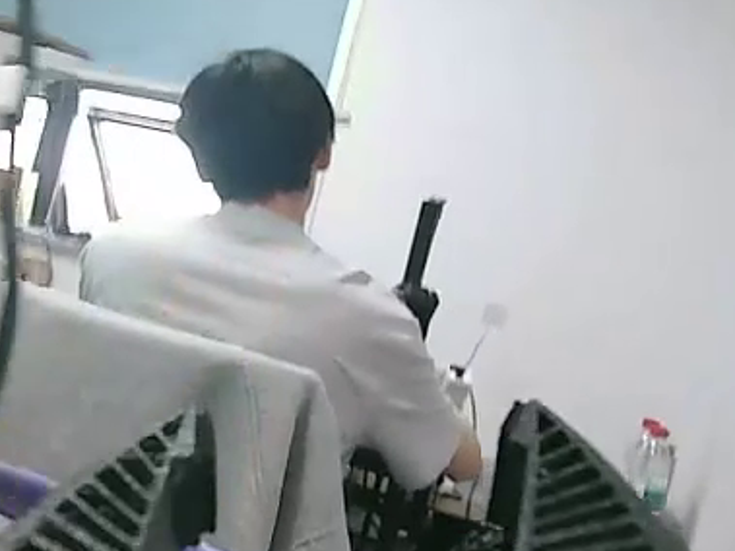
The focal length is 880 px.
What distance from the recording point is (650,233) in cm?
191.3

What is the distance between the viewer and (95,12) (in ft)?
8.05

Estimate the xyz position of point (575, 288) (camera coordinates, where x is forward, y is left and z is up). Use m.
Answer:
(1.946, -0.445, -0.027)

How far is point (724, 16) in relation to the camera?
1957 mm

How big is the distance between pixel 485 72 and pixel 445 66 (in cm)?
9.9

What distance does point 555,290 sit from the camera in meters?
1.96

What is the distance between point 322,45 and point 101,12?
27.04 inches

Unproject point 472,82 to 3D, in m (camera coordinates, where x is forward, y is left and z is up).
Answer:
(2.092, -0.244, 0.453)

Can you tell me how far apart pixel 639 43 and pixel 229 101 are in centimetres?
129.9

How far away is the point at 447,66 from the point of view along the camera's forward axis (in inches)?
83.35

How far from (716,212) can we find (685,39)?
0.39 metres

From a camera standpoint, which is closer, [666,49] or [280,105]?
[280,105]

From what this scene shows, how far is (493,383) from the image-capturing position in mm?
1968

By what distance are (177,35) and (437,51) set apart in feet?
2.45

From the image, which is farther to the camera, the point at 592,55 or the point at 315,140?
the point at 592,55

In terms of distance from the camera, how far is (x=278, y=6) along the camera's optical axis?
91.09 inches

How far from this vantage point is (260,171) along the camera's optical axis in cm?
99.9

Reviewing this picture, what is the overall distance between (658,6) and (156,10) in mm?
1297

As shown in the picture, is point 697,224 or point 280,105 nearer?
point 280,105

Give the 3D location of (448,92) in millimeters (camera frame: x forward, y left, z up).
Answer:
(2106, -191, 434)

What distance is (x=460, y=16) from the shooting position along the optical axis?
6.983ft
